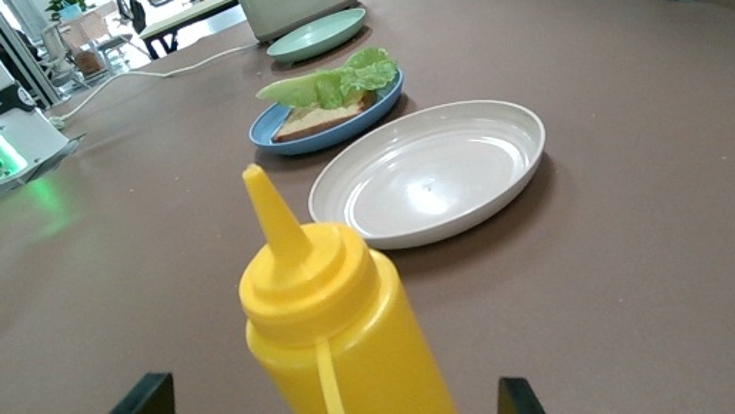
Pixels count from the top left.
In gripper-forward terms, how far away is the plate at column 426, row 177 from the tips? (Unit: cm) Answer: Still 31.1 centimeters.
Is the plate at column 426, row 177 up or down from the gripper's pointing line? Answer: It's up.
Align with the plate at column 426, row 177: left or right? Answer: Right!
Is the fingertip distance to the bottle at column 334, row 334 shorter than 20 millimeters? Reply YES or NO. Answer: NO
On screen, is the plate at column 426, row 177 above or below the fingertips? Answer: The plate at column 426, row 177 appears above the fingertips in the 2D image.
